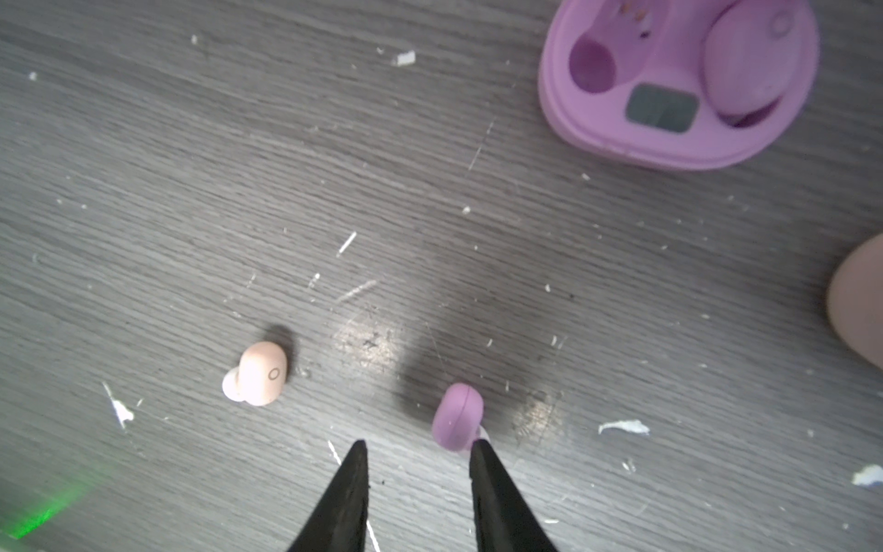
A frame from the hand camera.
### Which way, and how far, should the hand shift sideways to be centered on the lilac earbud at (x=458, y=415), in cm?
Estimate: 1.3 centimeters right.

### can u tell if the lilac charging case at (x=639, y=79) is left or right of gripper
Should be right.

### To get the lilac charging case at (x=639, y=79) straight ahead of the gripper, up or down in its camera view?
Shift up, then it points at the lilac charging case at (x=639, y=79).

